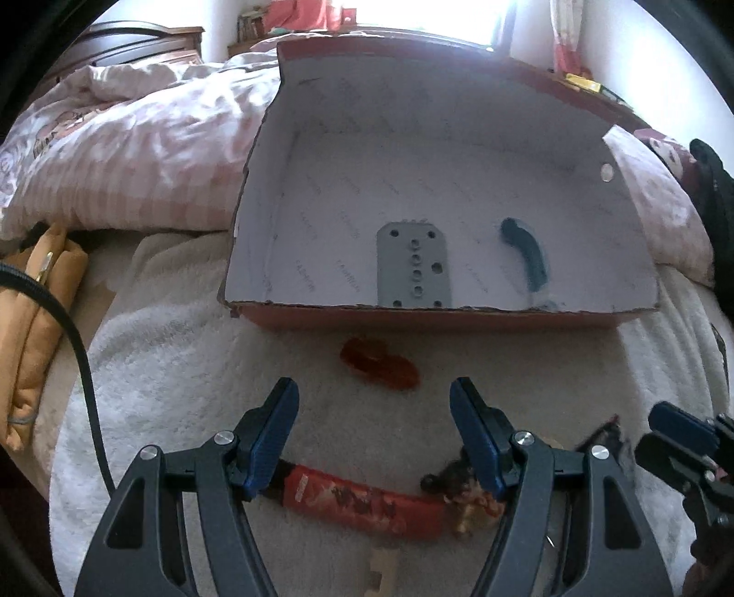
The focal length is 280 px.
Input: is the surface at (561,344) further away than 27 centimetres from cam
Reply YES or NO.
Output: NO
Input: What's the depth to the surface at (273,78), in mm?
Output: 249 millimetres
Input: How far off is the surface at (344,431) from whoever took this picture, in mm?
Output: 124 millimetres
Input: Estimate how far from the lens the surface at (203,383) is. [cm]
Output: 13.2 centimetres
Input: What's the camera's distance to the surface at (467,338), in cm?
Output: 15.6 centimetres
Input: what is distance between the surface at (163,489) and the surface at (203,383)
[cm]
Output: 8.9 centimetres
